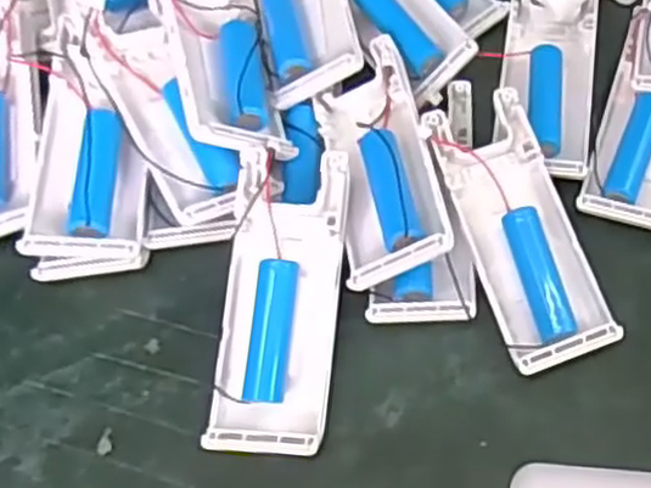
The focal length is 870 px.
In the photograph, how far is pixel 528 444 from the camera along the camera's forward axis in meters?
0.292

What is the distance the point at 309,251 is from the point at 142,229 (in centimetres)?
6.3

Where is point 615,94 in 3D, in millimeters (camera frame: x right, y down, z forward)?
(121, -63, 344)

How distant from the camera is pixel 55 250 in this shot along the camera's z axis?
330 millimetres

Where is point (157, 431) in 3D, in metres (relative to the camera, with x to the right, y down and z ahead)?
(-0.055, 0.064, 0.318)

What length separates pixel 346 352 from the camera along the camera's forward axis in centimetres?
31.5

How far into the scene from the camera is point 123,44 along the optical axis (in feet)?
1.180

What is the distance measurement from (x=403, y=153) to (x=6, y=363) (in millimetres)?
160

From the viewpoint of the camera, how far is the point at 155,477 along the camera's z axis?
12.23 inches

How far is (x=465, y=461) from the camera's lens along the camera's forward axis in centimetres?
29.3

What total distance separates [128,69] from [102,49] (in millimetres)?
12

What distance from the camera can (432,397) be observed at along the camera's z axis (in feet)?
1.004

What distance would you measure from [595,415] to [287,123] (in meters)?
0.162

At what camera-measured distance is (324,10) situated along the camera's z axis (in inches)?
14.39

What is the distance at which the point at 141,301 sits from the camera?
0.344 meters

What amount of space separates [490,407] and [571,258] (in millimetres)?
62

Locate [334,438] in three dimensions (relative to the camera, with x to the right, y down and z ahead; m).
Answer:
(0.005, 0.067, 0.305)
